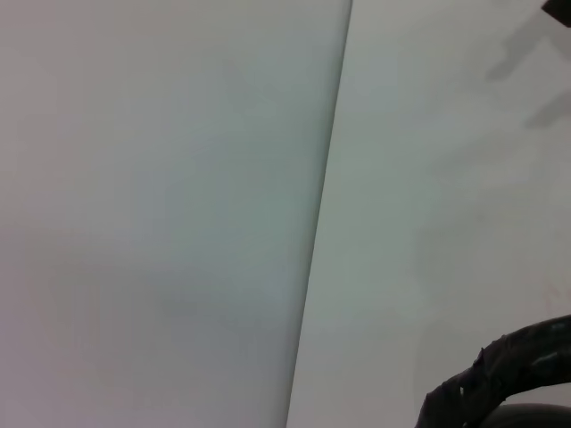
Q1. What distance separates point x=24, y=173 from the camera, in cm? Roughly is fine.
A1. 28 cm

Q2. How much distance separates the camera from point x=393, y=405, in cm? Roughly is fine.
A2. 36 cm

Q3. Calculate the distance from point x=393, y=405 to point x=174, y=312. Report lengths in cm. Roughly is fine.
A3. 15 cm

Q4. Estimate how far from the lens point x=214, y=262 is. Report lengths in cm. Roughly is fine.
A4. 37 cm

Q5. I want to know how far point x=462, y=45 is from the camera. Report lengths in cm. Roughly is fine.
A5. 44 cm

